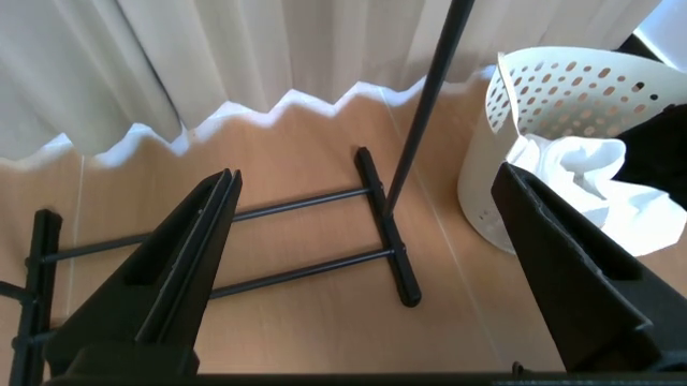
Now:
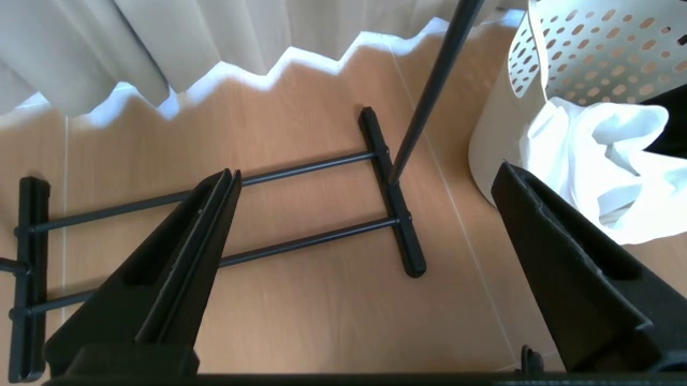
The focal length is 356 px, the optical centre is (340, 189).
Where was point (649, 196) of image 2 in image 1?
[617, 217]
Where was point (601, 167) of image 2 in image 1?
[572, 192]
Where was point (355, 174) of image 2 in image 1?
[352, 208]
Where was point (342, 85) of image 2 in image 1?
[339, 126]
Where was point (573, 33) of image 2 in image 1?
[543, 81]
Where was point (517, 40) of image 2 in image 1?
[493, 86]
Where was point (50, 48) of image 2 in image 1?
[78, 94]
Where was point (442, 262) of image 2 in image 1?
[436, 291]
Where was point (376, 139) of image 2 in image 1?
[371, 176]
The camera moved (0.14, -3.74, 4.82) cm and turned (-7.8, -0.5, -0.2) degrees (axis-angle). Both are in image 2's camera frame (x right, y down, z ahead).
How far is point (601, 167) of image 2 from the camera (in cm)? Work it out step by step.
Match in image 1: (572, 192)
Lens distortion: small
Corrected for the turn = (572, 192) rotated by (7.8, 0.5, 0.2) degrees = (578, 144)
Shift in x = 578 - 601 = -23 px
Pixels from centre = 578 - 340 = 238 px
Depth = (focal length * move right - pixels from centre * move ahead) / shift = (356 * 0.14 - 238 * 4.82) / (-23) = (49.84 - 1147.16) / (-23) = -1097.32 / (-23) = 47.7 cm
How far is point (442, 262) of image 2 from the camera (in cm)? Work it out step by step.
Match in image 1: (436, 291)
Lens distortion: small
Corrected for the turn = (436, 291) rotated by (7.8, 0.5, 0.2) degrees = (436, 241)
Shift in y = 241 - 262 = -21 px
Pixels from centre = 241 - 189 = 52 px
Depth = (focal length * move down - pixels from centre * move ahead) / shift = (356 * (-3.74) - 52 * 4.82) / (-21) = (-1331.44 - 250.64) / (-21) = -1582.08 / (-21) = 75.3 cm
